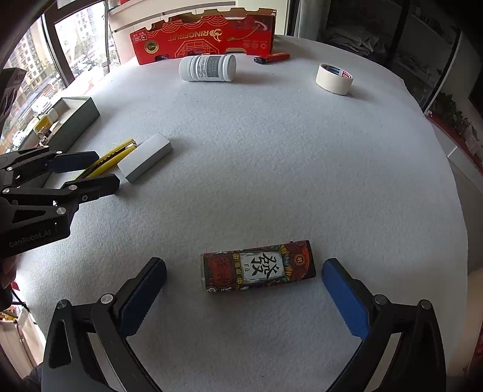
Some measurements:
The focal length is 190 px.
**Estimate how far from the lens the lighter at x=271, y=58 is. Measure in m. Reply in plain English.**
Looks like 0.239 m.

**From the camera, how far is the spot at x=239, y=148? Measure in m. Reply in plain English.**
Approximately 0.153 m.

**Is the spot at x=213, y=210 in front of the tape roll at x=333, y=79, as seen from the camera?**
Yes.

